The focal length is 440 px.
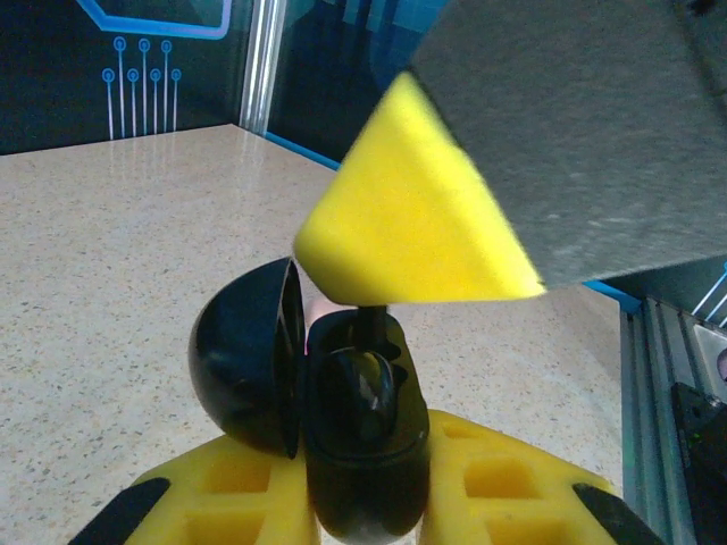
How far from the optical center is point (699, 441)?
375 millimetres

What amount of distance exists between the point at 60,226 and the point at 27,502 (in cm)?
28.1

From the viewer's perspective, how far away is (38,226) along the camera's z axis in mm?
412

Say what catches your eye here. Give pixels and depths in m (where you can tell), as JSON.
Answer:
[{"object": "dark stem", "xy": [375, 310]}, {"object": "charging case", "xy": [364, 455], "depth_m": 0.061}]

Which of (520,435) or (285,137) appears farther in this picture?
(285,137)

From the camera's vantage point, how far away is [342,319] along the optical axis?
0.094 m

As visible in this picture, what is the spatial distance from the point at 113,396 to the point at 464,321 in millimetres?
323

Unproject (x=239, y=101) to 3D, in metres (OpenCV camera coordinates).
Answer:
(-0.227, -0.311, 0.804)

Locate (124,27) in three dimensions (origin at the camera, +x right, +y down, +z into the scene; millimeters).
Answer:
(-309, -315, 565)

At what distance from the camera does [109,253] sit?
40.7cm

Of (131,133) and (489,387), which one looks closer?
(489,387)

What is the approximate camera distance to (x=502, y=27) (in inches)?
2.04

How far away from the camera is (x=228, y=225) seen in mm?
505

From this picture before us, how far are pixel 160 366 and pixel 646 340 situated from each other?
0.567 m

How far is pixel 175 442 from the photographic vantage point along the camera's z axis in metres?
0.272

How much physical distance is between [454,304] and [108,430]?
342mm

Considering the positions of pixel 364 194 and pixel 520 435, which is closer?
pixel 364 194

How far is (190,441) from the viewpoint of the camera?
0.276m
